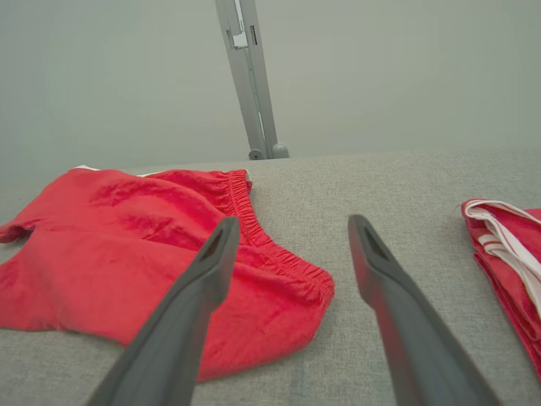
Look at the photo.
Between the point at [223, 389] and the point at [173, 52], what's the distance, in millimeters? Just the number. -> 606
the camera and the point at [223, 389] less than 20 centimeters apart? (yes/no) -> yes
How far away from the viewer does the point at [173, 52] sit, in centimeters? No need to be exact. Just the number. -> 57
